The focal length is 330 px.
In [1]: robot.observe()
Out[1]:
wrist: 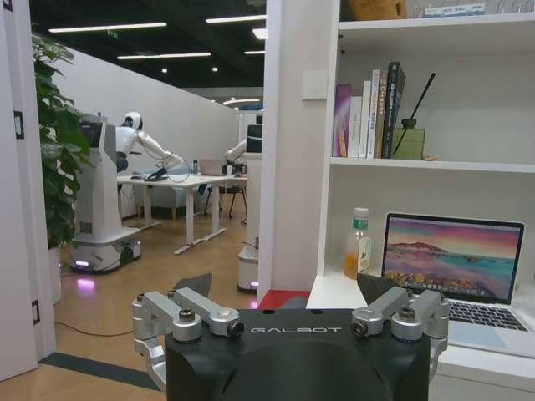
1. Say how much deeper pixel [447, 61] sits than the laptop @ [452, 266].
Approximately 0.7 ft
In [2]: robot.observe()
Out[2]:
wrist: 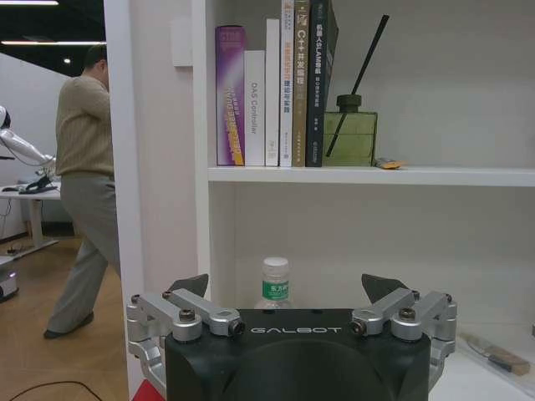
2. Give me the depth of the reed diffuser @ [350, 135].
Approximately 1.8 ft
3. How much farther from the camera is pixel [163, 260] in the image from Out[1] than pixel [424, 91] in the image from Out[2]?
8.2 ft
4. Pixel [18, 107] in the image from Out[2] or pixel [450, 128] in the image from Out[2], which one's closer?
Pixel [450, 128] in the image from Out[2]
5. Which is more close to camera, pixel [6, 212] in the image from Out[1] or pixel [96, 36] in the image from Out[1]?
Pixel [6, 212] in the image from Out[1]
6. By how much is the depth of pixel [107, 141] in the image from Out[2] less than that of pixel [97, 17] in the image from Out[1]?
15.1 ft
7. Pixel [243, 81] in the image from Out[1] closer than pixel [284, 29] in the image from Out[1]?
Nope
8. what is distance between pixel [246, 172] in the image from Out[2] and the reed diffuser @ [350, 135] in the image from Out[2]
Approximately 0.7 ft
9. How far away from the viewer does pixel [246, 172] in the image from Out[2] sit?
Approximately 1.5 ft
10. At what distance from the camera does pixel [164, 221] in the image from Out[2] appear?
Approximately 2.4 ft
